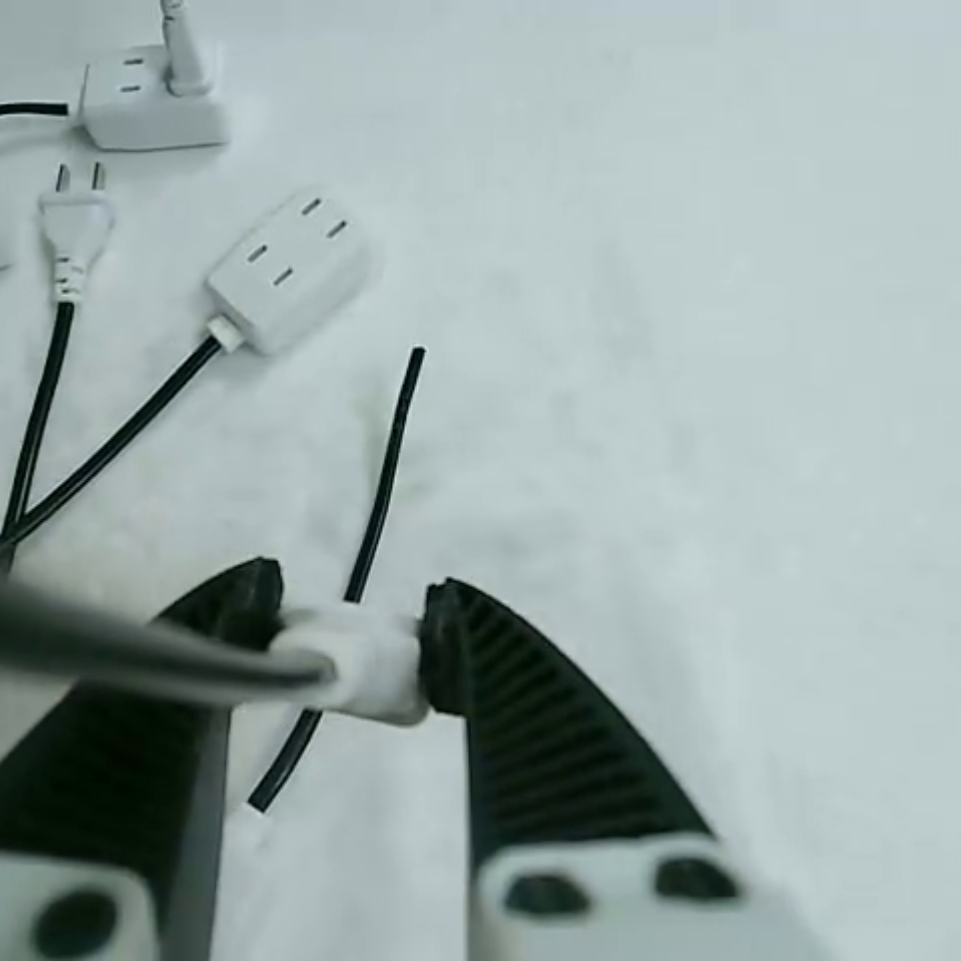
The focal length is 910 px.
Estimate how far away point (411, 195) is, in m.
0.29
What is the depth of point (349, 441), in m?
0.27
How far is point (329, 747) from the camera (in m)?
0.24
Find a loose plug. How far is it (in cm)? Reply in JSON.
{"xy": [69, 221], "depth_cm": 29.4}
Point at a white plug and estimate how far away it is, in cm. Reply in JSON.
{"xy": [363, 663], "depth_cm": 12.5}
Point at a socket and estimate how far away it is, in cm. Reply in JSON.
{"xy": [157, 99], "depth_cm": 29.2}
